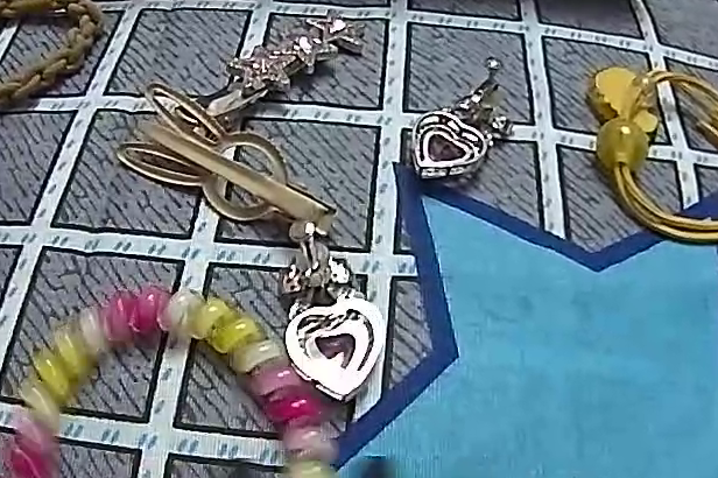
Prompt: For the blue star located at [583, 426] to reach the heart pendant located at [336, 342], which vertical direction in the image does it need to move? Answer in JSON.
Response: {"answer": "up"}

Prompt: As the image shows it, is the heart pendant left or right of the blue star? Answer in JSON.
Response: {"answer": "left"}

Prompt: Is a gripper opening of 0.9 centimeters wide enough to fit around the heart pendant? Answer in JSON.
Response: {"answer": false}

